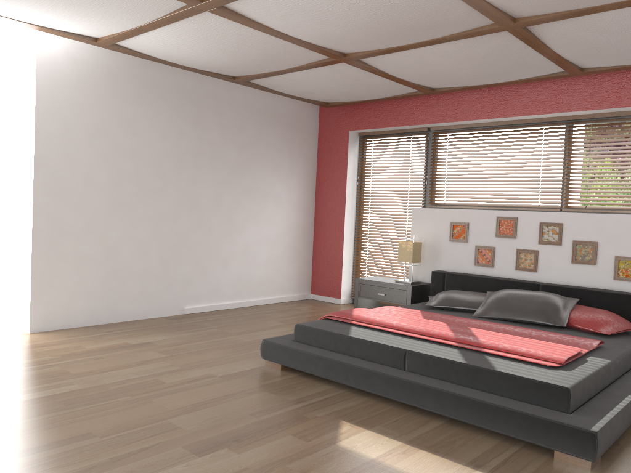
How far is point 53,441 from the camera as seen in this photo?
2.48m

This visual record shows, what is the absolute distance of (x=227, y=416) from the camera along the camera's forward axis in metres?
2.88

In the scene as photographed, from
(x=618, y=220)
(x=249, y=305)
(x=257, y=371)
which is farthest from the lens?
(x=249, y=305)

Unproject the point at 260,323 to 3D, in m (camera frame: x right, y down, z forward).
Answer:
(-0.54, 0.84, 5.32)

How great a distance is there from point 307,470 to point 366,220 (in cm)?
459

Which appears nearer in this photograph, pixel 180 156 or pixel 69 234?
pixel 69 234

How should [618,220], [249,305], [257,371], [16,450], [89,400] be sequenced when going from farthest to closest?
1. [249,305]
2. [618,220]
3. [257,371]
4. [89,400]
5. [16,450]

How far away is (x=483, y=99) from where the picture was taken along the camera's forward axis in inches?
214

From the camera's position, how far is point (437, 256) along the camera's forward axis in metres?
5.66

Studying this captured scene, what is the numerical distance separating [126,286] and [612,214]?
4450 mm

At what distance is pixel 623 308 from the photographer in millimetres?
4340

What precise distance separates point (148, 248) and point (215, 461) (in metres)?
3.22

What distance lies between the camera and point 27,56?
4.50 m

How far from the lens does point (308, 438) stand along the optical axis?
8.68ft

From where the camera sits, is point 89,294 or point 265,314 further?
point 265,314

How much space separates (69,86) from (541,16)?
3.67 metres

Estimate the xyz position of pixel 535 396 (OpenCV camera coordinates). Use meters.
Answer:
(1.09, 0.80, 2.72)

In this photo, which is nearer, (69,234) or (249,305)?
(69,234)

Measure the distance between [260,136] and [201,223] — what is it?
127cm

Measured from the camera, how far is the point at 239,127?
5.96 m

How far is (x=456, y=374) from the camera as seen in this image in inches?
118

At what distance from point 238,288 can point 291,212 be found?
117 cm

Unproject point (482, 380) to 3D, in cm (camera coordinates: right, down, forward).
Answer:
(89, 77, 291)
